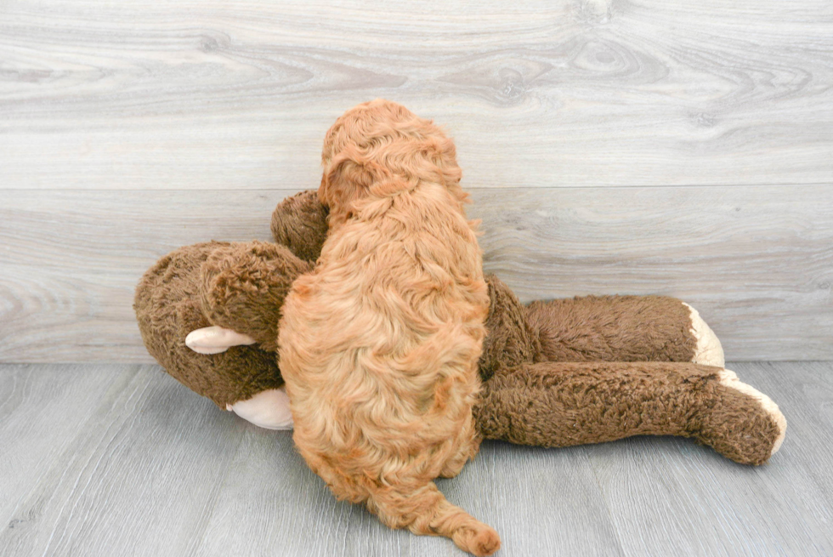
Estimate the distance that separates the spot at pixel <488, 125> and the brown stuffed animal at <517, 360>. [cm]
21.9 cm
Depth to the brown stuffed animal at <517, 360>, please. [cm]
68.2 cm
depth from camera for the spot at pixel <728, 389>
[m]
0.644 m
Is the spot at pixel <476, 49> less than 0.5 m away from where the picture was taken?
Nope
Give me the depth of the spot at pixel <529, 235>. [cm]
74.8 cm
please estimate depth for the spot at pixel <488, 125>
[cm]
71.0 cm
